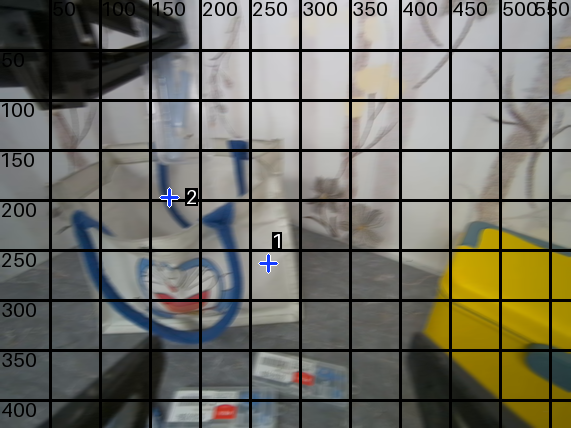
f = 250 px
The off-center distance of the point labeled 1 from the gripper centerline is 0.02 meters left.
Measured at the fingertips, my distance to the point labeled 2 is 0.40 meters.
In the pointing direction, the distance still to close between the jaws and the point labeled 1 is 0.21 meters.
